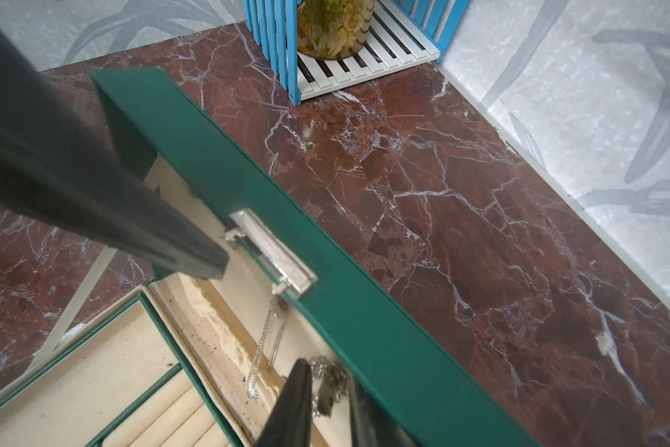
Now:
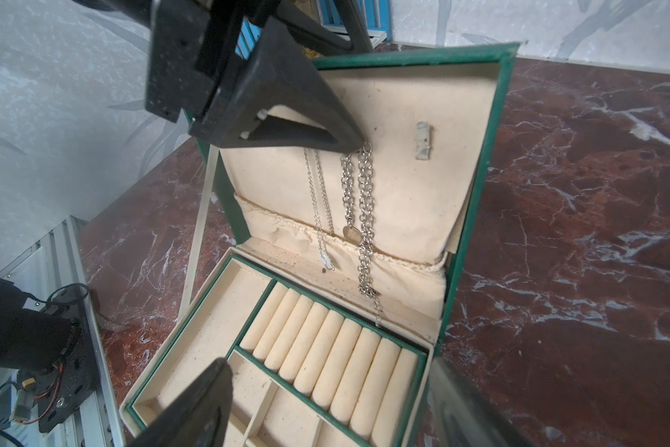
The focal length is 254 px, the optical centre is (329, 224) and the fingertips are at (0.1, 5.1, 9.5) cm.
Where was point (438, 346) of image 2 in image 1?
out of view
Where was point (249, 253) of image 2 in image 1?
[163, 305]
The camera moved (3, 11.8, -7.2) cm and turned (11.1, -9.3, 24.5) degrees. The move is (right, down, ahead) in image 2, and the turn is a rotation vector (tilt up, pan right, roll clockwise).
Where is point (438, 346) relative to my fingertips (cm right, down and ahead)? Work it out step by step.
Match in image 1: out of view, so can't triangulate
Depth: about 18.6 cm
Right of the camera: about 8.0 cm
Down from the camera: about 8.3 cm
From the fingertips = (right, down, depth) - fingertips = (8.0, 8.3, 18.6) - (0.1, 5.1, 9.5) = (7.9, 3.2, 9.1) cm
If I closed now, would that point be between the fingertips? no
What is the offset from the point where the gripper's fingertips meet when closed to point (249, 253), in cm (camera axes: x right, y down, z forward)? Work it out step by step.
Match in image 1: (163, 305)
Lens distortion: small
Without the rotation = (163, 305) rotated by (-11.1, 9.3, -24.5) degrees = (260, 410)
Disparity in y = 410 - 253 = 157 px
Pixels from centre = 410 - 224 = 186 px
Depth = (focal length * move down - pixels from centre * move ahead) / disparity = (254 * 11.8 - 186 * (-7.2)) / 157 = (2997.2 - (-1339.2)) / 157 = 4336.4 / 157 = 27.6 cm
Right of the camera: about -8.7 cm
Down from the camera: about 2.9 cm
From the fingertips = (right, down, depth) - fingertips = (-8.7, 2.9, 27.6) - (0.1, 5.1, 9.5) = (-8.8, -2.2, 18.1) cm
If I closed now, would that point be between the fingertips? no
